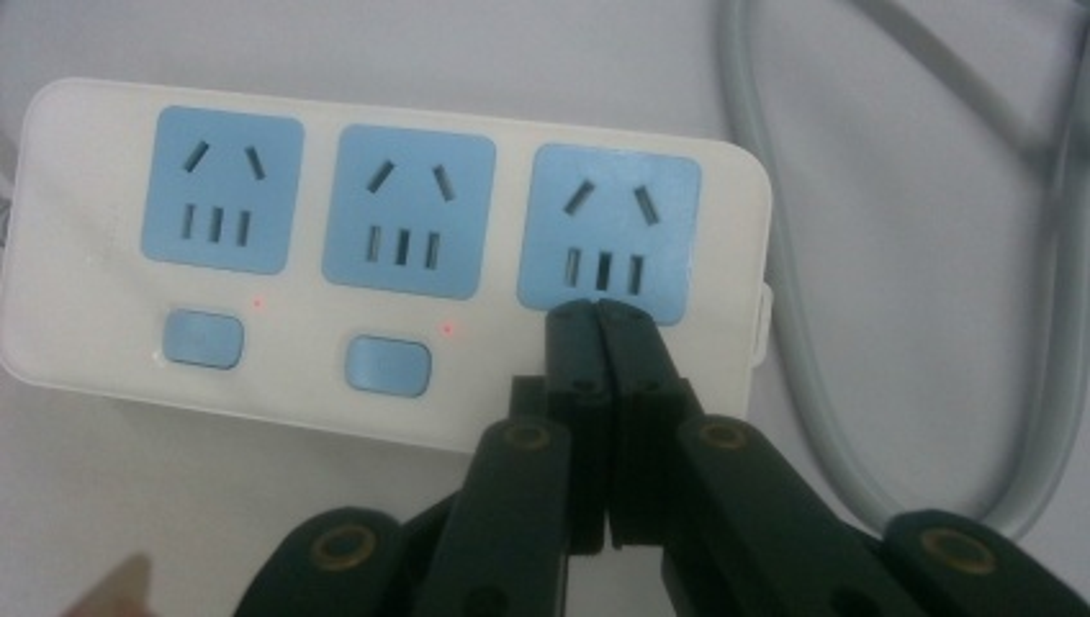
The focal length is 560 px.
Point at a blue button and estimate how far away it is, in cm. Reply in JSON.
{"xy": [201, 335], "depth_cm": 12.0}
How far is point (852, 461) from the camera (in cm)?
13.3
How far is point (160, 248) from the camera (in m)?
0.121
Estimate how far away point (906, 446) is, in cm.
13.6
